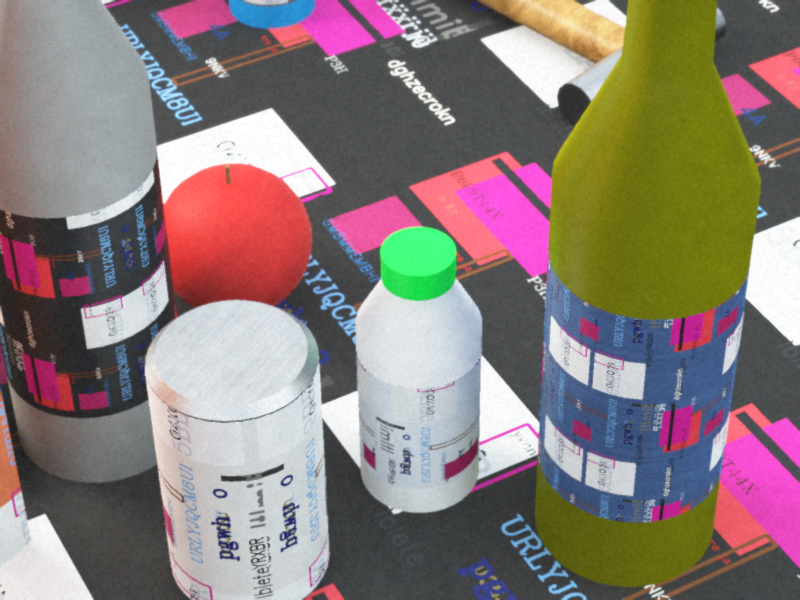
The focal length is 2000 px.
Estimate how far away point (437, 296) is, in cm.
79.3
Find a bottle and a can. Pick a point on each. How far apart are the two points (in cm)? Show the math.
Bottle: at (419, 377), depth ≈ 80.5 cm
Can: at (240, 451), depth ≈ 74.7 cm
Difference across the image ≈ 7.2 cm
Depth difference = 80.5 − 74.7 = 5.8 cm
Total distance = √(difference across the image² + depth difference²) = √(7.2² + 5.8²) = 9.2 cm
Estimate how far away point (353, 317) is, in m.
0.952
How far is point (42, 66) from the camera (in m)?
0.741
